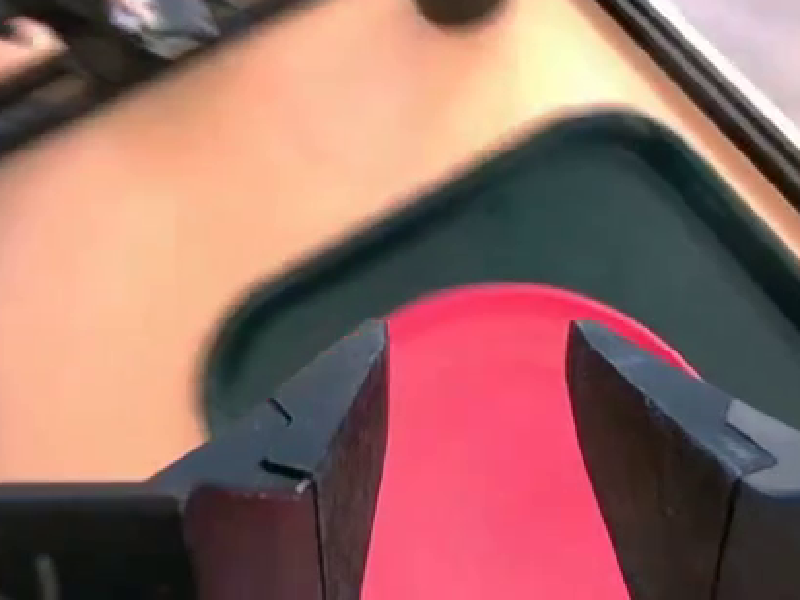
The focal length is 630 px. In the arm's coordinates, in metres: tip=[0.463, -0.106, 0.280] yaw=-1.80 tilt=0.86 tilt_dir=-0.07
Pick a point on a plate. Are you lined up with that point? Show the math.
Plate: pixel (476, 408)
Spot straight below the gripper: (546, 513)
Offset right in the image ≈ -0.037 m
Offset up in the image ≈ 0.061 m
Image right, in the arm's axes = (cos(yaw), sin(yaw)) = (cos(-1.80), sin(-1.80)) = (-0.227, -0.974)
Image up, in the arm's axes = (-sin(yaw), cos(yaw)) = (0.974, -0.227)
Move = offset right · image right + offset up · image up = -0.037 · (-0.227, -0.974) + 0.061 · (0.974, -0.227) = (0.068, 0.022) m
New position = tip + move = (0.463, -0.106) + (0.068, 0.022) = (0.531, -0.084) m
Length of the move = √(0.068² + 0.022²) = 0.071 m
Lined up (within 0.02 m)? 0.071 ≥ 0.02, so no
